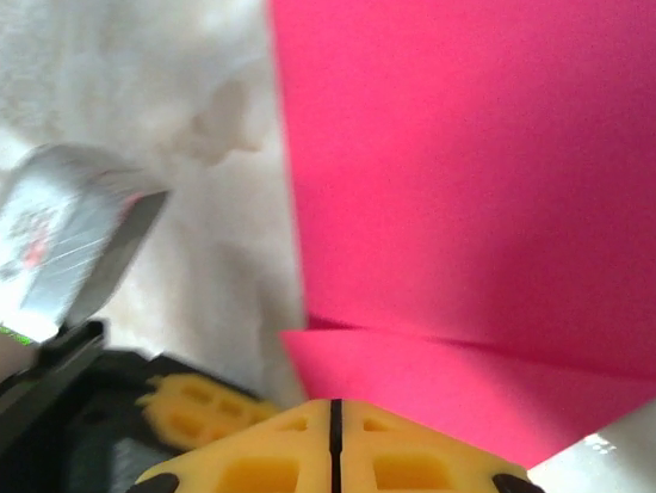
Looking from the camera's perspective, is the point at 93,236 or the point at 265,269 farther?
the point at 265,269

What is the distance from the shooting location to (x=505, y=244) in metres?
0.098

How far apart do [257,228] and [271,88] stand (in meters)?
0.047

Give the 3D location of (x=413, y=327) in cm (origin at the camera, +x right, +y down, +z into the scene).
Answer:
(2.2, 2.1, 11.9)

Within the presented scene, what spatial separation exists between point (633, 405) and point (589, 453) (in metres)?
0.014

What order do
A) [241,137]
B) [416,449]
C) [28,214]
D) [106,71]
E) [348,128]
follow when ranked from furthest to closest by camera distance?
[106,71] → [241,137] → [348,128] → [28,214] → [416,449]

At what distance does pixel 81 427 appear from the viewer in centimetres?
11.8

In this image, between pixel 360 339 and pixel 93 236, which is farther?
pixel 360 339

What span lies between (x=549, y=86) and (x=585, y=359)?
0.173ft

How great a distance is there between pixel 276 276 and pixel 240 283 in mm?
23

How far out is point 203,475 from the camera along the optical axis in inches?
2.51

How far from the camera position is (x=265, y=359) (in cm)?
17.2

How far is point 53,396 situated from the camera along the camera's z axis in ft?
0.398

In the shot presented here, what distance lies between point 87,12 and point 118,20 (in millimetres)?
42

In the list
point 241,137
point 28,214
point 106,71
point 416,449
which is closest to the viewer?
point 416,449

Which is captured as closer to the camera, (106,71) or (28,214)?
(28,214)

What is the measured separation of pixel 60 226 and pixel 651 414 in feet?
0.400

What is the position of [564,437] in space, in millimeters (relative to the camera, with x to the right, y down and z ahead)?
(48, 39, 94)

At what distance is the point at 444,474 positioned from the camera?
66 mm

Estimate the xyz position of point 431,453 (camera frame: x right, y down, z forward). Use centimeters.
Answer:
(1.5, 3.1, 6.9)

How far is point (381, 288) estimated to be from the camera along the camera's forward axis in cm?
12.5

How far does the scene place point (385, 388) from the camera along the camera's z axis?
0.129 metres

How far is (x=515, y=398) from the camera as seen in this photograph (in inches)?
3.98
